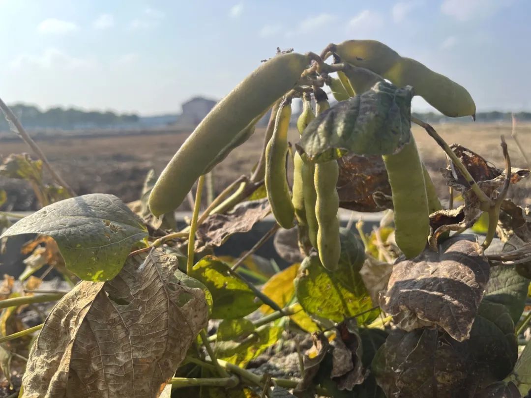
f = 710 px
> Could you tell me whether the dried brown leaf at (x=438, y=288) would fit into a gap 0.028 meters wide? (Y/N)
N
> What's the span of the green soybean pod at (x=224, y=127) along its longest direction? Roughly is fine.
About 0.10 meters
> I want to know how far the green leaf at (x=360, y=125) is from the camera. Roughly is fine.
About 0.32 meters
